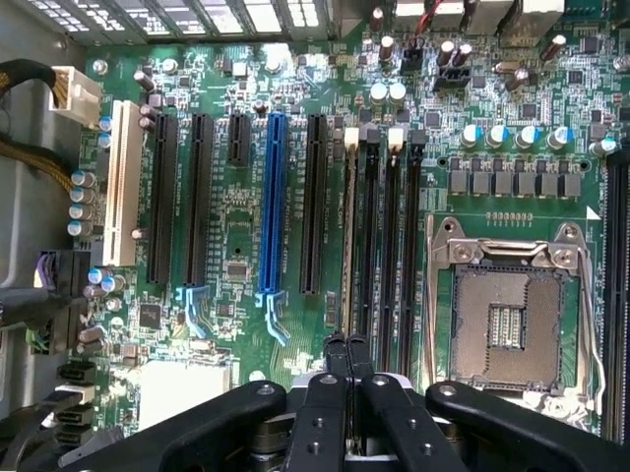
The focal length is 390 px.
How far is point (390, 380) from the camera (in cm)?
11.4
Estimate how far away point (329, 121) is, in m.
0.201
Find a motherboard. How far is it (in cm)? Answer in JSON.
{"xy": [390, 186], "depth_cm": 19.1}
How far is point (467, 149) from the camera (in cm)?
19.2
